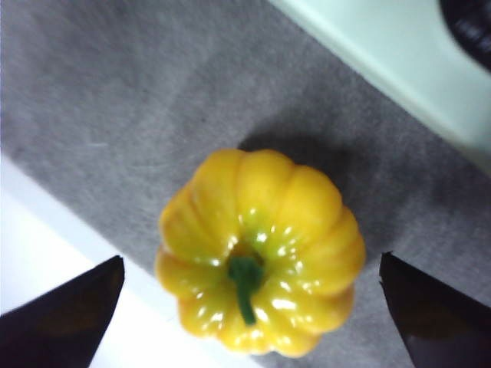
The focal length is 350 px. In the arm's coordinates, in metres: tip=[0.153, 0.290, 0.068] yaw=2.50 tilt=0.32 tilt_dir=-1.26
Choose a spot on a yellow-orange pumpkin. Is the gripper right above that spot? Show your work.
Yellow-orange pumpkin: pixel (261, 254)
Where the gripper would land: (254, 266)
Offset right in the picture ≈ 0.004 m
Offset up in the picture ≈ 0.007 m
Picture right, in the arm's axes = (cos(yaw), sin(yaw)) = (cos(2.50), sin(2.50)) = (-0.801, 0.598)
Picture up, in the arm's axes = (-sin(yaw), cos(yaw)) = (-0.598, -0.801)
Move = offset right · picture right + offset up · picture up = 0.004 · (-0.801, 0.598) + 0.007 · (-0.598, -0.801) = (-0.007, -0.003) m
Goal = tip + move = (0.153, 0.290) + (-0.007, -0.003) = (0.146, 0.287) m
Distance to move = √((-0.007)² + (-0.003)²) = 0.008 m
Lined up (within 0.02 m)? 0.008 < 0.02, so yes
